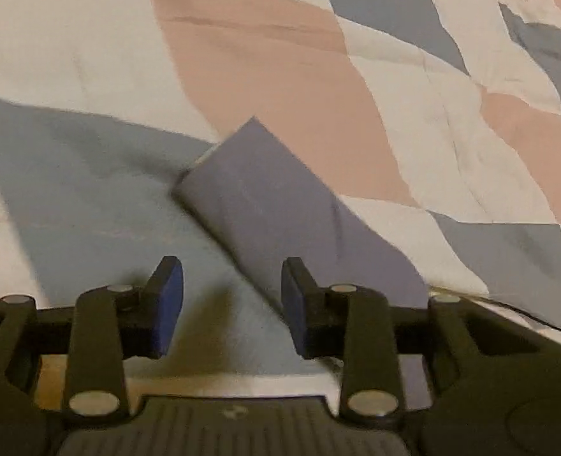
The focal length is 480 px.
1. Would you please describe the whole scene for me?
A flat, greyish-purple item lies on fabric patterned in cream, peach and blue-grey. A black two-fingered gripper with bluish tips reaches in from the bottom of the view. The fabric looks slightly wrinkled.
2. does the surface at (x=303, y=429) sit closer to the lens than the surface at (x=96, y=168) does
Yes.
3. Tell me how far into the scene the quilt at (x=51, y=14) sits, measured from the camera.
0.194 m.
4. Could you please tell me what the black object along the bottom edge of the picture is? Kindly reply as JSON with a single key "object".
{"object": "robot gripper"}
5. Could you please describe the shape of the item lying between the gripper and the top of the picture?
It is a long, flat strip with a squared-off upper end.
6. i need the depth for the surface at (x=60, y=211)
0.187 m.
